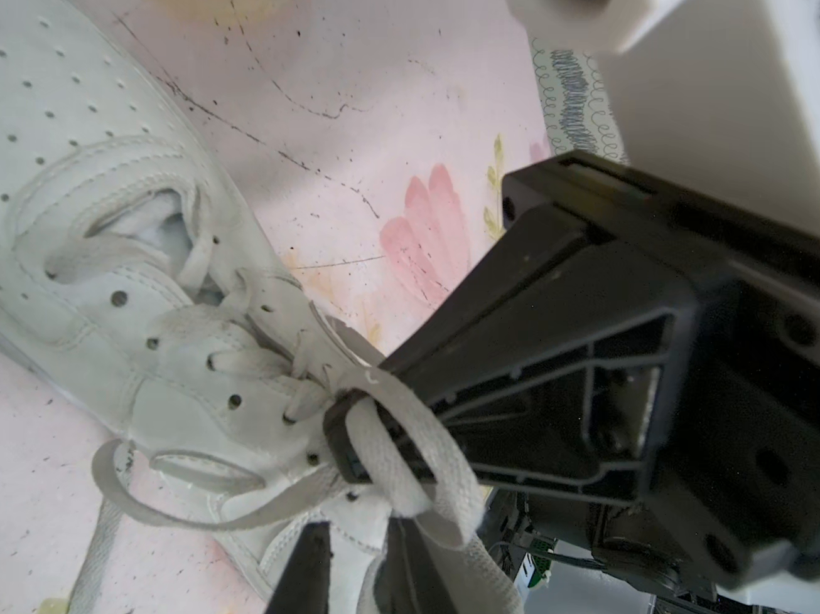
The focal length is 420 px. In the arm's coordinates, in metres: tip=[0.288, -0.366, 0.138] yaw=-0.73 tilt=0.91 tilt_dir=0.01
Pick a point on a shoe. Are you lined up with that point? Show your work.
Shoe: pixel (22, 160)
Spot straight below the gripper: (283, 507)
Error right in the image ≈ -0.060 m
Error up in the image ≈ 0.083 m
Image right, in the arm's axes = (cos(yaw), sin(yaw)) = (cos(-0.73), sin(-0.73)) = (0.745, -0.667)
Image up, in the arm's axes = (-sin(yaw), cos(yaw)) = (0.667, 0.745)
Move = error right * image right + error up * image up = -0.060 * (0.745, -0.667) + 0.083 * (0.667, 0.745) = (0.011, 0.102) m
New position = tip + move = (0.288, -0.366) + (0.011, 0.102) = (0.299, -0.264) m
Length of the move = sqrt(0.011^2 + 0.102^2) = 0.103 m
Lined up (within 0.02 m)? 0.103 >= 0.02, so no
